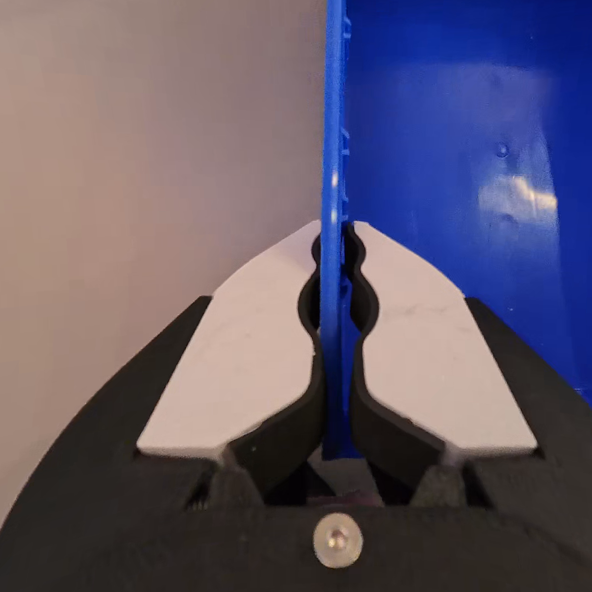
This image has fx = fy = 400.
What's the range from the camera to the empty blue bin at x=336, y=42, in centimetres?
11.4 centimetres.
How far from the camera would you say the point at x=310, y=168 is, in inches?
8.3 inches.
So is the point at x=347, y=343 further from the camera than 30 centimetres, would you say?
Nope.
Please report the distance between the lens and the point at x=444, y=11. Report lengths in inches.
8.8 inches.
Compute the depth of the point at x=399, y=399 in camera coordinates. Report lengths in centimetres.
7.0 centimetres.
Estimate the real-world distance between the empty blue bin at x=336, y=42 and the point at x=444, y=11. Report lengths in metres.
0.167 metres.
